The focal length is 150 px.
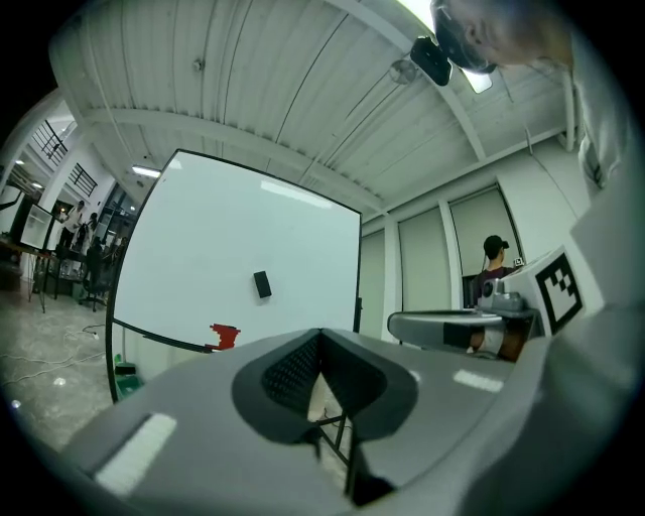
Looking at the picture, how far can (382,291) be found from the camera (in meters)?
2.443

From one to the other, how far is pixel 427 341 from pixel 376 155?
2097mm

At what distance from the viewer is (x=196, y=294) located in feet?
1.571

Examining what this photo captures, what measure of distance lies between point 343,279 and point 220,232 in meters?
0.630

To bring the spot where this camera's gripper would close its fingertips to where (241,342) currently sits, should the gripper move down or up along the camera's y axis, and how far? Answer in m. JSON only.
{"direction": "down", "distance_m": 0.285}

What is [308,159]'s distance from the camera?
5.898ft

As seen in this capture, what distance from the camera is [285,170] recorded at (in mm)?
2046

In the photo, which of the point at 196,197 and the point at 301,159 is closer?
the point at 196,197

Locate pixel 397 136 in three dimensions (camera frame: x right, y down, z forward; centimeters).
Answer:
(82.9, -134.4, 132.8)

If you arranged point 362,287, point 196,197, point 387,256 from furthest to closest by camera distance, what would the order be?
point 362,287 → point 387,256 → point 196,197

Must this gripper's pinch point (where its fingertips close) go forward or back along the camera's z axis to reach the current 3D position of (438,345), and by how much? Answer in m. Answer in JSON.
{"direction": "back", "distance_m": 0.021}

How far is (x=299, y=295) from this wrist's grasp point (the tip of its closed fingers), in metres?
0.587

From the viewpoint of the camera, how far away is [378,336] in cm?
226.6

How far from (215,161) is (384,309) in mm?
2412

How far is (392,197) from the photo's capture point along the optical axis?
222.8 cm

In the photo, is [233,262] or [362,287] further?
[362,287]

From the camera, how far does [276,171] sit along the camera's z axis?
2.073 metres

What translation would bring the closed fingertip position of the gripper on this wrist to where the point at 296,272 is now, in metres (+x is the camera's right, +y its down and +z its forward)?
(-0.128, 0.018, 0.582)

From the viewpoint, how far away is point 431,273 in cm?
175.1

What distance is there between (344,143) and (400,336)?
2006mm

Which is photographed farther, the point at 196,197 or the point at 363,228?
the point at 363,228

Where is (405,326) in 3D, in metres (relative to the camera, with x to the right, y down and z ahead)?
(0.066, 0.055, 0.106)

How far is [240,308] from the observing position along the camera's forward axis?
54.8 centimetres

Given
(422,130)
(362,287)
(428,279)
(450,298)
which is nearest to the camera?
(422,130)

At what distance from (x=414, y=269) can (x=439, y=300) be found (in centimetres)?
56.0

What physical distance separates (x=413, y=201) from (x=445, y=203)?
1.604 feet

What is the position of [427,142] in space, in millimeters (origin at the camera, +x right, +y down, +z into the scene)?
(1198, -1313, 1287)
